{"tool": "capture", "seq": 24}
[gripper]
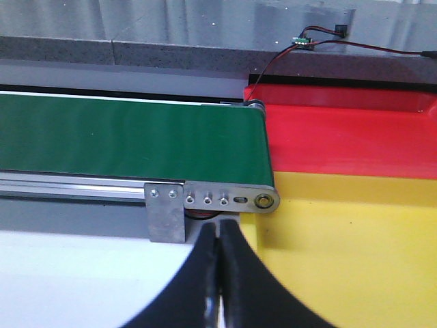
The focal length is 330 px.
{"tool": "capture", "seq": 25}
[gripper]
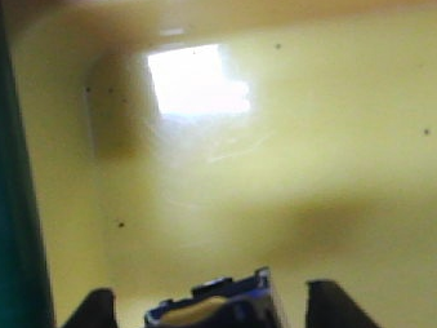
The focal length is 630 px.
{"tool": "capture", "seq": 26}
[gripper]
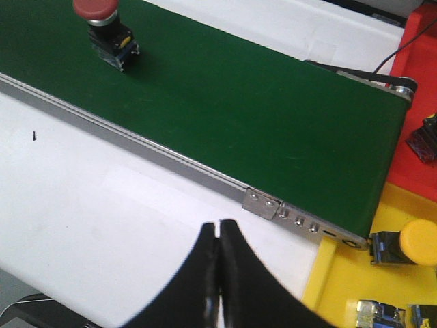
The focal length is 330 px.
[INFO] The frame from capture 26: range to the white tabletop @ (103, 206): 37 cm
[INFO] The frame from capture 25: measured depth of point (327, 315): 10 cm
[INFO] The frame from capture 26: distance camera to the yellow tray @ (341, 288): 33 cm
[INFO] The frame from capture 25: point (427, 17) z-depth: 16 cm
